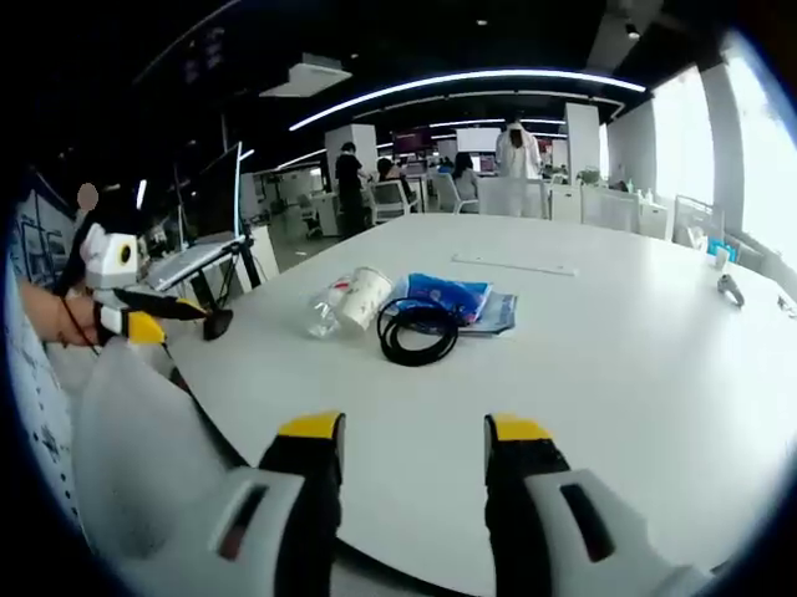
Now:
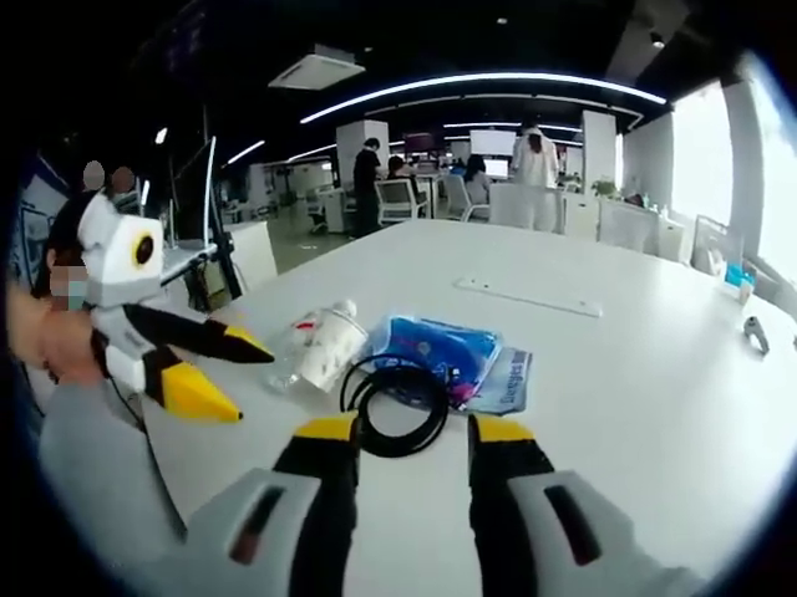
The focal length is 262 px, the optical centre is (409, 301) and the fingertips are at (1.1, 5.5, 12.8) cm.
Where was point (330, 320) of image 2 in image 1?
[364, 274]
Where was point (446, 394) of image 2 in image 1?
[455, 321]
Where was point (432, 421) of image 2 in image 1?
[446, 339]
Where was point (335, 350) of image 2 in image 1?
[371, 294]
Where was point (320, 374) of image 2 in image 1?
[360, 313]
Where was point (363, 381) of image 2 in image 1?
[389, 321]
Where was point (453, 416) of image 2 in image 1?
[462, 337]
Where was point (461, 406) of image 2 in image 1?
[467, 326]
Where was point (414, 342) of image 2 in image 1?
[427, 291]
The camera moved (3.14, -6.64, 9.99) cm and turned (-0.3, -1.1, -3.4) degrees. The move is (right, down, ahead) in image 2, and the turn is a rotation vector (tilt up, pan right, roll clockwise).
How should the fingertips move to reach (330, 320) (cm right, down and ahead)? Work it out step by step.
Same point in image 1: (364, 274)
Lens distortion: small
Corrected for the turn = (364, 274) rotated by (0.3, 1.1, 3.4) degrees = (371, 270)
Shift in y = 270 - 320 = -50 px
Pixels from centre = 270 - 301 = -31 px
Depth = (focal length * move down - pixels from centre * move ahead) / shift = (262 * (-6.64) - (-31) * 9.99) / (-50) = (-1739.68 - (-309.69)) / (-50) = -1429.99 / (-50) = 28.6 cm
Right of the camera: about -9.0 cm
Down from the camera: about 2.1 cm
From the fingertips = (right, down, depth) - fingertips = (-9.0, 2.1, 28.6) - (1.1, 5.5, 12.8) = (-10.1, -3.4, 15.8) cm
Between the fingers? no
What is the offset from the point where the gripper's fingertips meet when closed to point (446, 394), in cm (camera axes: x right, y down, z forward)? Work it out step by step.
Same point in image 1: (455, 321)
Lens distortion: too large to triangulate
Depth by eye: about 25.1 cm
Right of the camera: about 3.7 cm
Down from the camera: about 9.4 cm
From the fingertips = (right, down, depth) - fingertips = (3.7, 9.4, 25.1) - (1.1, 5.5, 12.8) = (2.6, 3.9, 12.3) cm
Between the fingers? no
